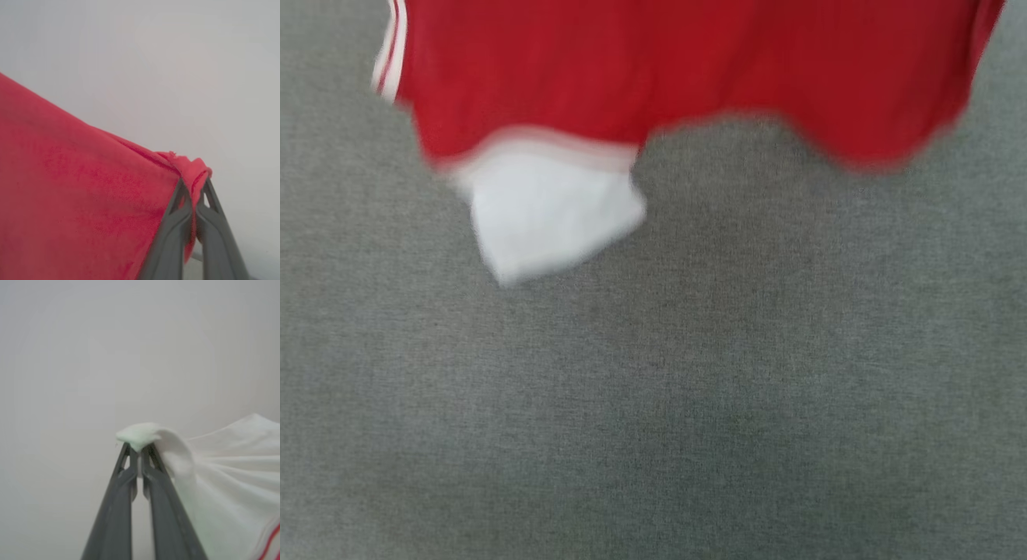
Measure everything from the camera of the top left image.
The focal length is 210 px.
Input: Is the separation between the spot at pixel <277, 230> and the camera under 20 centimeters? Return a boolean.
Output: false
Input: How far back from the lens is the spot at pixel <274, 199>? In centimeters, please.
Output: 39.6
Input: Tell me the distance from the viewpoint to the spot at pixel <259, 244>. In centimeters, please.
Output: 47.7
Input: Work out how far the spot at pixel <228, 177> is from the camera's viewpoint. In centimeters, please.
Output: 41.0
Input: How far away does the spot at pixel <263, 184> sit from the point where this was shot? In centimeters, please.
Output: 38.8
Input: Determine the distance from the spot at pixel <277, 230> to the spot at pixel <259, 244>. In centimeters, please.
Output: 7.0
